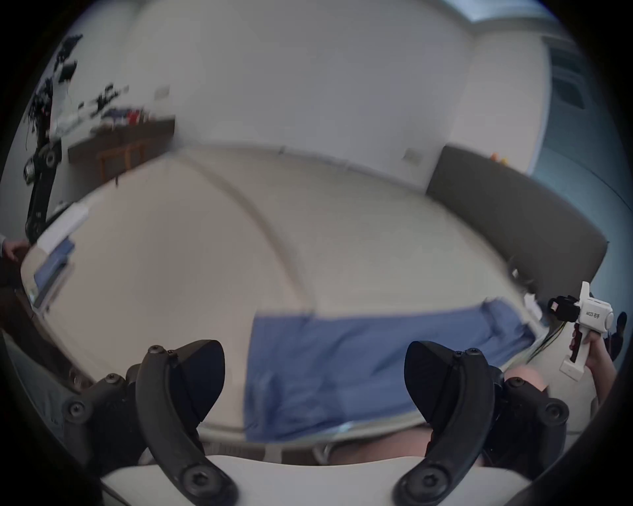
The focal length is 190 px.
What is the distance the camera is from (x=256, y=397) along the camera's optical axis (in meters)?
0.173

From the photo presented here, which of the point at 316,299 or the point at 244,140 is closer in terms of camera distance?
the point at 316,299

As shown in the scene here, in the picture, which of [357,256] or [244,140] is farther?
[244,140]

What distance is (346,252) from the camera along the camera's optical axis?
44.8cm

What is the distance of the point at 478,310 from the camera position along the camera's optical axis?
0.386 metres

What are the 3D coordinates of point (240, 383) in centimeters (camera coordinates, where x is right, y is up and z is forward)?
(-9.1, -15.5, 17.8)

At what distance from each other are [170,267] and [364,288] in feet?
1.217

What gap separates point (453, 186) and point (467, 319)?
121.6cm

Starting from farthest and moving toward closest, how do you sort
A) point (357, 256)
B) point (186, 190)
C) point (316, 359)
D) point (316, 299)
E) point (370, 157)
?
point (370, 157) → point (186, 190) → point (357, 256) → point (316, 299) → point (316, 359)

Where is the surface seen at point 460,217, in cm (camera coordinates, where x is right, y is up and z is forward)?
(100.5, 25.6, 105.1)

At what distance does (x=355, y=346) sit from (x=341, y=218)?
16.94 inches

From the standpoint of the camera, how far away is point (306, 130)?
1182 mm

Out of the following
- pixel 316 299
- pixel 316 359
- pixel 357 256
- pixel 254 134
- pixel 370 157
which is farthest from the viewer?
pixel 370 157

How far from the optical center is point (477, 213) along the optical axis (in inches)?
35.43

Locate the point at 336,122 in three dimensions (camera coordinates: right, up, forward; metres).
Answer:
(0.146, 0.968, 1.157)

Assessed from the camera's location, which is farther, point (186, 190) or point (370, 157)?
point (370, 157)

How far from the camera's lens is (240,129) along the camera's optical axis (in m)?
1.123

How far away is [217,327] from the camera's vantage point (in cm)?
22.5

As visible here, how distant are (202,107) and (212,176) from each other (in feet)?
3.084

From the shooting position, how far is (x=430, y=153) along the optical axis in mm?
1286

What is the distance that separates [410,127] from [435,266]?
1295 mm

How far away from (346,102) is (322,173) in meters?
0.613

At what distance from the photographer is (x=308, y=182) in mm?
863
